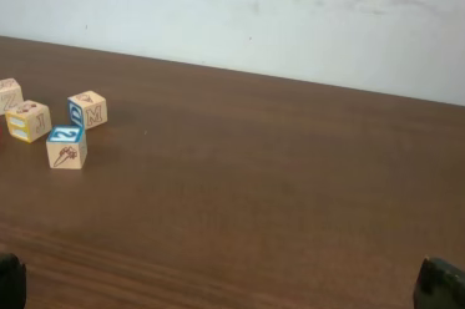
The left/right gap between the gripper fingers and the blocks located at 28,120 measures 7.7 in left.
Aligning the TCP with the blue-and-white-topped block located at 67,145 requires a shift to the left.
The fingertips would come level with the blue-and-white-topped block located at 67,145 after a forward move of 10.3 in.
Only counting the approach direction, the blocks located at 28,120 are forward of the fingertip plane by 11.9 in.
